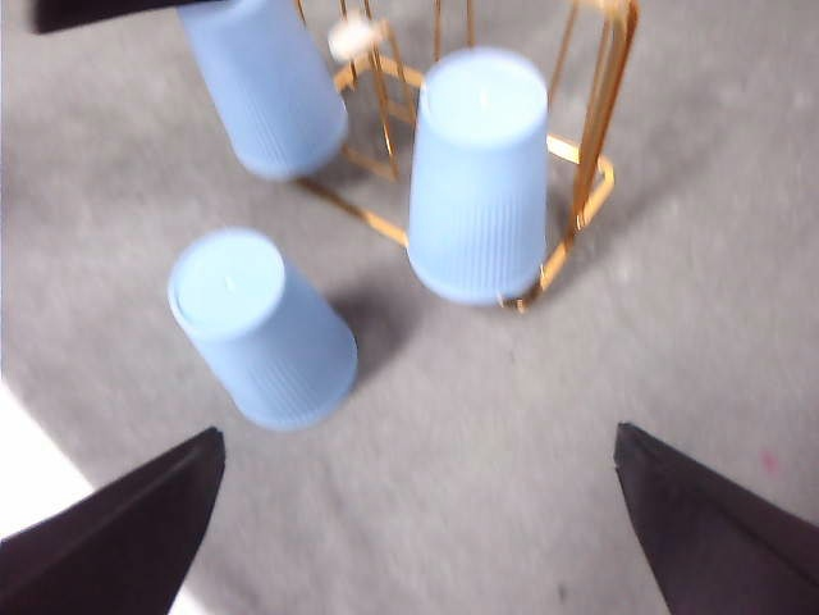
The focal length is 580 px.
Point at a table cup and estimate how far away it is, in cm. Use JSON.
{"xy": [261, 327], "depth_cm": 26.8}
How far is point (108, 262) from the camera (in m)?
0.42
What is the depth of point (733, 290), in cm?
36.2
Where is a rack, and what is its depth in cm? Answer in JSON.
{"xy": [595, 154], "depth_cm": 30.9}
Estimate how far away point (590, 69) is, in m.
0.46
